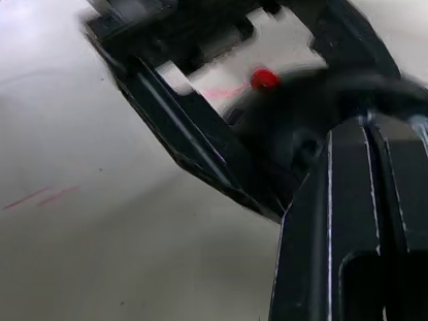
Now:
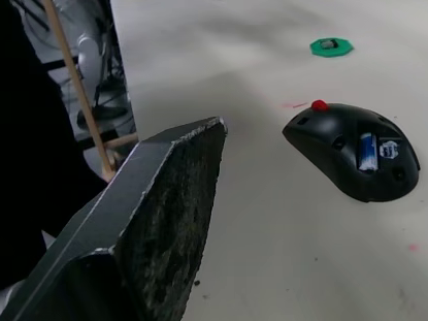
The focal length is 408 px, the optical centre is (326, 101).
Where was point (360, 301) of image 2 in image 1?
out of view
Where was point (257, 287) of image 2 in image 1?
out of view
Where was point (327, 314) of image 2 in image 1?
out of view
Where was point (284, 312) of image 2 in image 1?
out of view
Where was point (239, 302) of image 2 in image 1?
out of view
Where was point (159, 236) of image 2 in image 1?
on the gripper
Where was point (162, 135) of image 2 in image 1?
on the gripper
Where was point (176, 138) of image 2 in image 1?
on the gripper
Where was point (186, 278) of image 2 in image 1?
on the gripper
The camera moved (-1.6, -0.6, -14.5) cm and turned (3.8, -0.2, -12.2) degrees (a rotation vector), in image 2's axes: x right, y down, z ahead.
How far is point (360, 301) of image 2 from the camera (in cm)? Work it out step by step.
Same point in image 1: out of view, so can't triangulate
Depth ≈ 19.5 cm
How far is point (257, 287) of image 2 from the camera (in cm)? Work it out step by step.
Same point in image 1: out of view, so can't triangulate
Depth ≈ 20.4 cm
